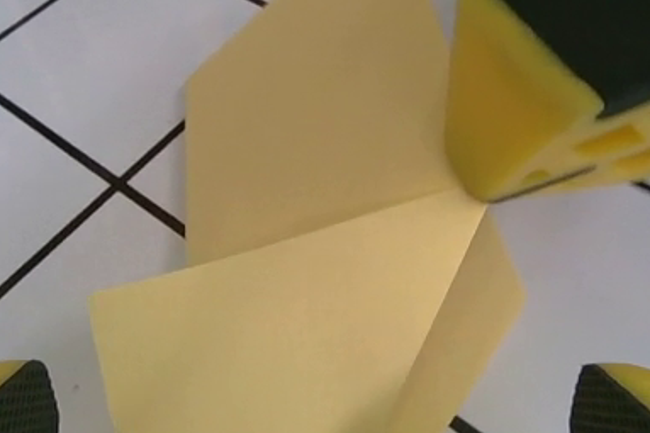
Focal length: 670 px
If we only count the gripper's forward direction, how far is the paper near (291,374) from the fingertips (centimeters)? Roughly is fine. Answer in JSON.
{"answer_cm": 3}

